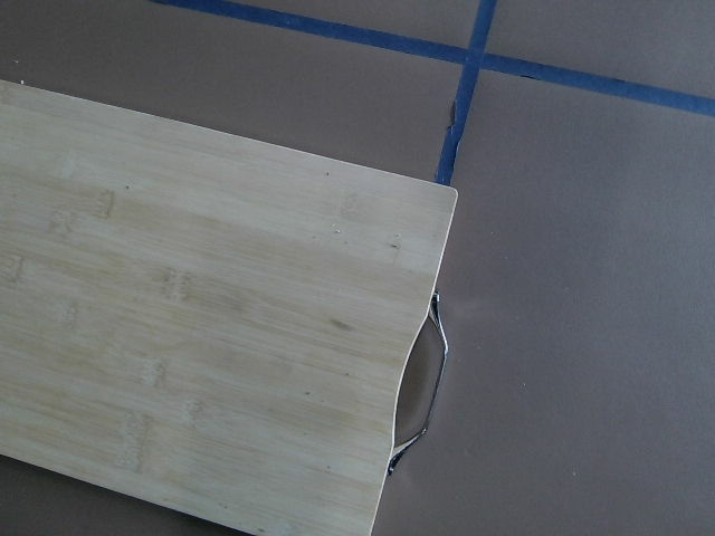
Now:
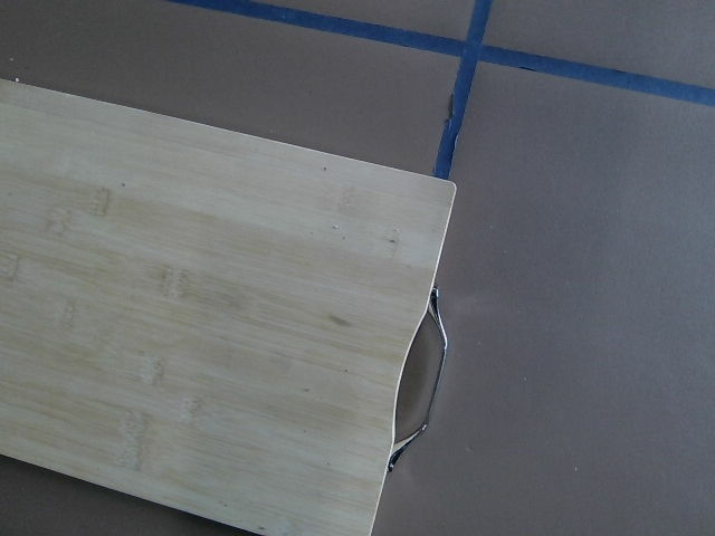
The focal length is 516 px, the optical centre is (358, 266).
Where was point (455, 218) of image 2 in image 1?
[456, 224]
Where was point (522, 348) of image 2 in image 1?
[521, 354]
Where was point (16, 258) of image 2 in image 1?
[19, 259]
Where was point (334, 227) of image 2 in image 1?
[336, 231]
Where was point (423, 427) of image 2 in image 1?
[423, 431]
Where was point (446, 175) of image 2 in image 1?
[448, 182]
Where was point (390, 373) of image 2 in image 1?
[390, 377]
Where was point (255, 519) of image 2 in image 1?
[254, 522]
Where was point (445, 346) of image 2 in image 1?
[445, 351]
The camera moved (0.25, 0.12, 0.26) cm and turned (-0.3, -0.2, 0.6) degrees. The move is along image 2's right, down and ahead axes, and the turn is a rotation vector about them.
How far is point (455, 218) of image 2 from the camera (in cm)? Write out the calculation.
Same point in image 1: (456, 224)
Lens distortion: small
Without the rotation = (456, 224) rotated by (0.3, 0.2, -0.6) degrees = (457, 220)
Shift in x = 457 − 455 = 2 px, too small to triangulate
Depth by eye ≈ 32.9 cm
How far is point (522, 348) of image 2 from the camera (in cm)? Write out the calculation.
Same point in image 1: (521, 354)
Lens distortion: small
Without the rotation = (521, 354) rotated by (0.3, 0.2, -0.6) degrees = (524, 350)
Shift in x = 524 − 522 = 2 px, too small to triangulate
Depth by eye ≈ 32.5 cm
